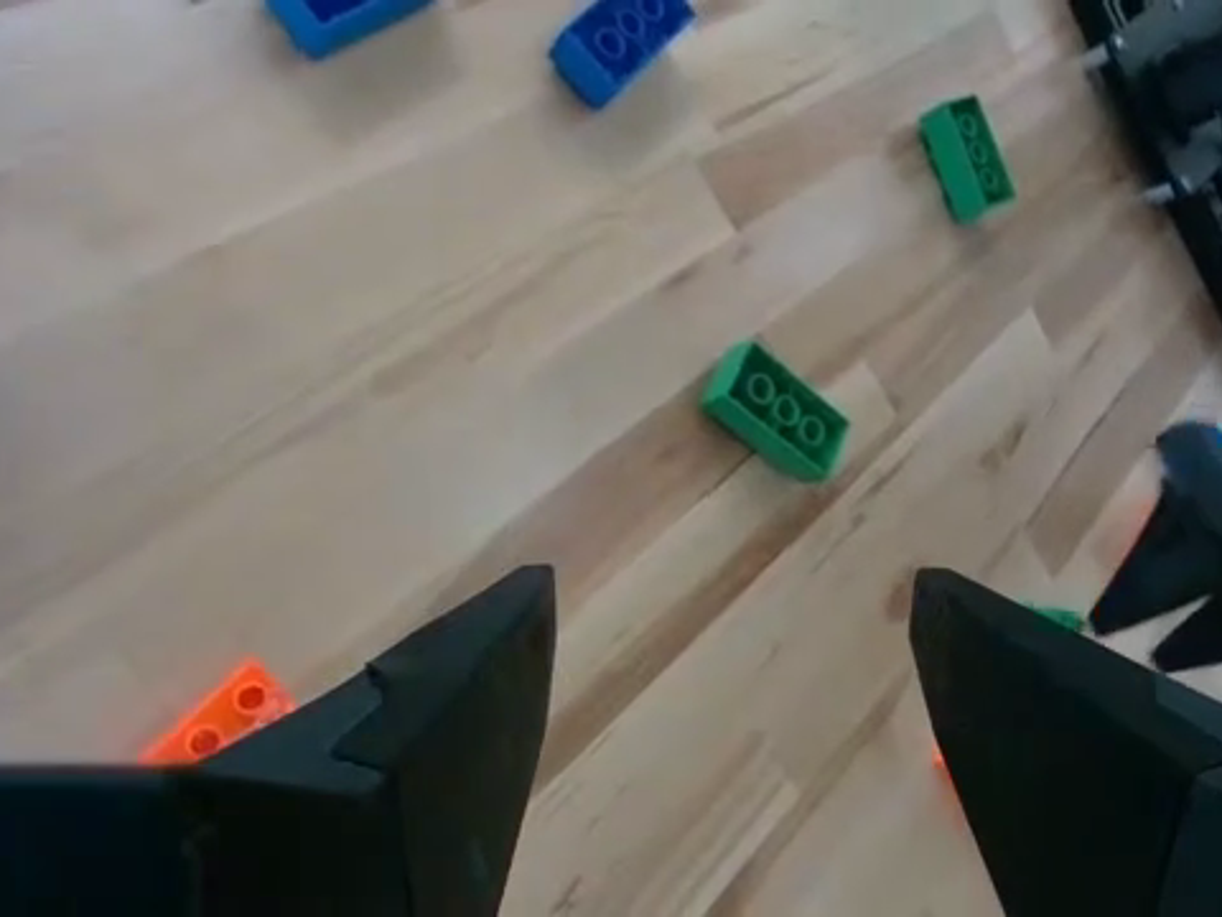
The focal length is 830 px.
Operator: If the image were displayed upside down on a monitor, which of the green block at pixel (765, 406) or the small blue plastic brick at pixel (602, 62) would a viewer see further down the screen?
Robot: the small blue plastic brick
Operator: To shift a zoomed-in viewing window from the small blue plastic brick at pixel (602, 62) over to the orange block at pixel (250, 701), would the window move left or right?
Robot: left
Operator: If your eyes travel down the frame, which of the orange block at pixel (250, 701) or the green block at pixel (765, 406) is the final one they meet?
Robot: the orange block
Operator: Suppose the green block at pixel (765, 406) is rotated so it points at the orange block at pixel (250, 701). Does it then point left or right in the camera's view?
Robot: left
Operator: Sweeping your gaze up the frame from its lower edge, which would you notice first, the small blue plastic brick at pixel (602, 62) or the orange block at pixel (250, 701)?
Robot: the orange block
